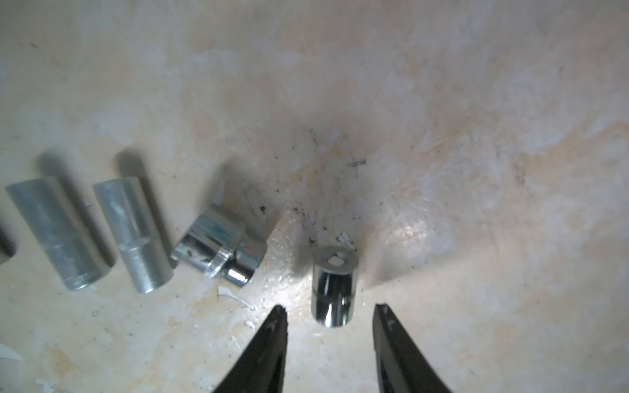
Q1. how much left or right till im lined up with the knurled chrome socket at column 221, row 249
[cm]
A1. Centering the tool tip on the knurled chrome socket at column 221, row 249 calls for a sideways translation of 4.0 centimetres to the left.

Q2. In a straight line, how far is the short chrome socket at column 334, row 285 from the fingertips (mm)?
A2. Right now, the short chrome socket at column 334, row 285 is 18 millimetres from the gripper tips.

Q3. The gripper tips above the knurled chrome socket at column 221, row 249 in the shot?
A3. No.

